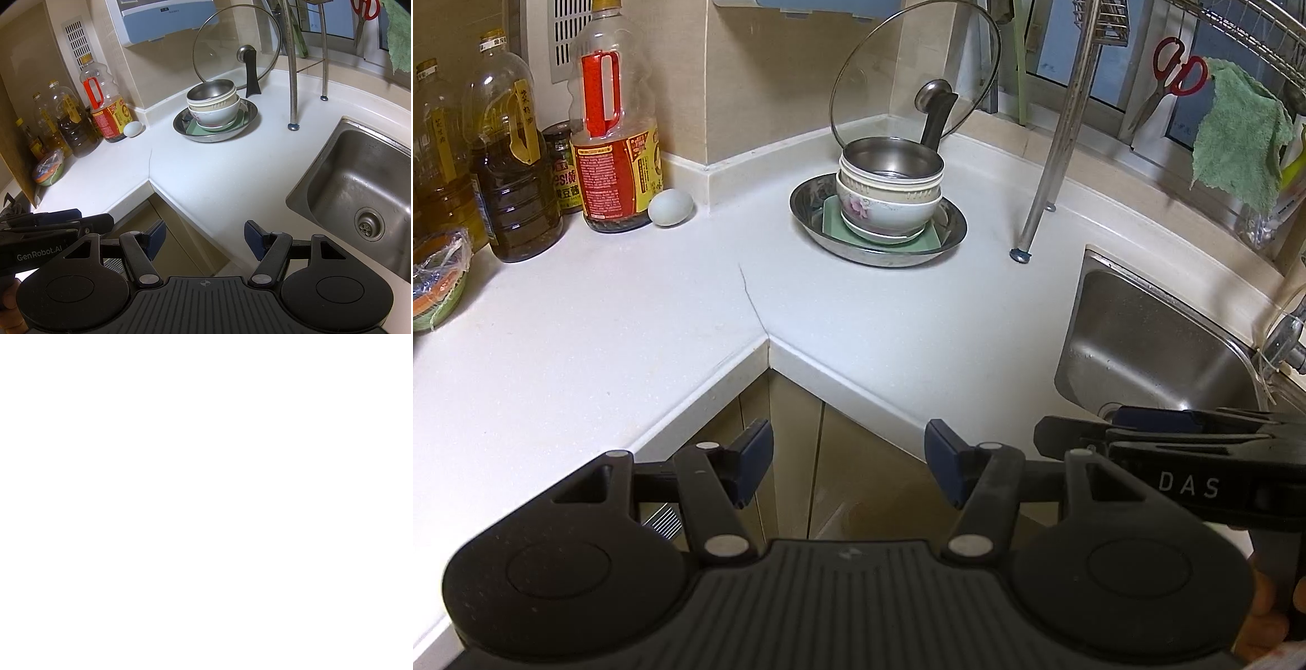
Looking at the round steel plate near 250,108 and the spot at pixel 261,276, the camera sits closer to the spot at pixel 261,276.
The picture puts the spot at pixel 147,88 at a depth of 50.8 cm.
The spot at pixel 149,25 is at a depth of 34.8 cm.
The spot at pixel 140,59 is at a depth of 44.8 cm.
